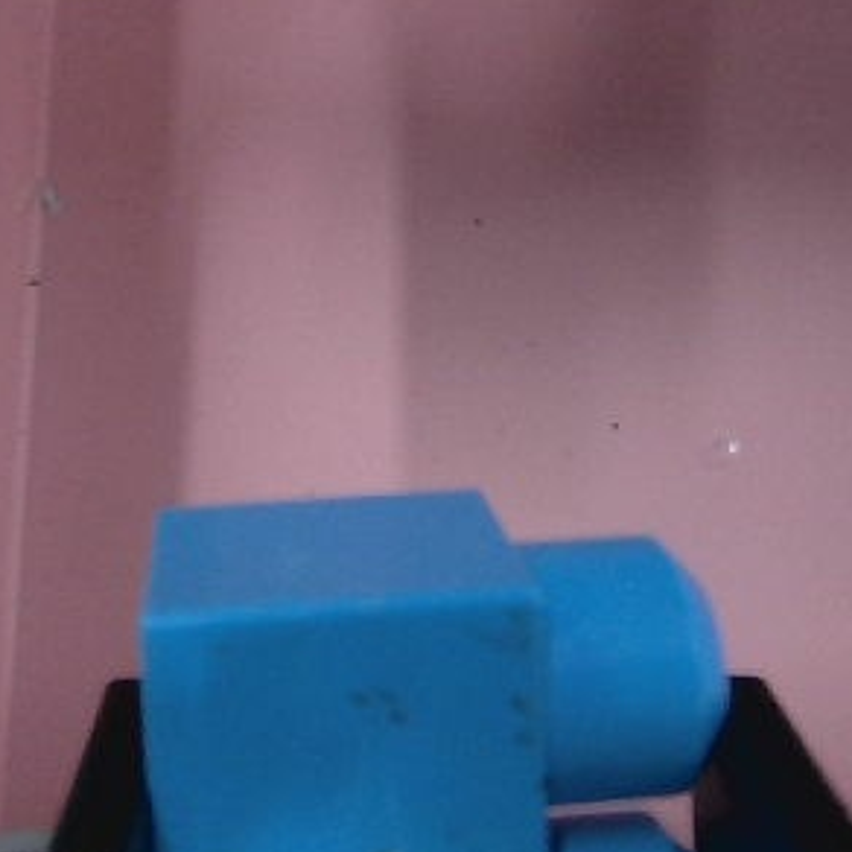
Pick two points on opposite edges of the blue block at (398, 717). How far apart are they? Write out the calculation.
True size ≈ 4.0 cm
Endpoints: (147, 717), (541, 717)
Size in the image = 541 − 147 = 394 px
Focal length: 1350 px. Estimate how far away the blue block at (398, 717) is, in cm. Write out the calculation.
Distance from the camera = focal length × true size ÷ size in the image = 1350 × 4.0 ÷ 394 = 13.7 cm
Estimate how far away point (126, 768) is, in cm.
13.1
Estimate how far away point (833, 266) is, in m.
0.307
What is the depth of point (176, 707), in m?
0.134
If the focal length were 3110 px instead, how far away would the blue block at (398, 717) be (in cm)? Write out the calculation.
Distance from the camera = focal length × true size ÷ size in the image = 3110 × 4.0 ÷ 394 = 31.6 cm
